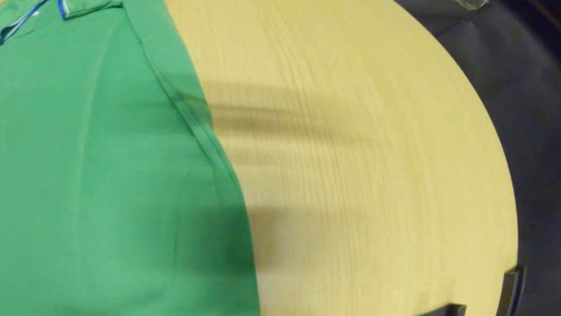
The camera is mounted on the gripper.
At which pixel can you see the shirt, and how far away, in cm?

<68, 178>, 10.9 centimetres

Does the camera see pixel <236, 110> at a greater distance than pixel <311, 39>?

nope

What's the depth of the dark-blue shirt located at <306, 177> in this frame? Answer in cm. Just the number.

not in frame

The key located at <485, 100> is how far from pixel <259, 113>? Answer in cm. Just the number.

not found

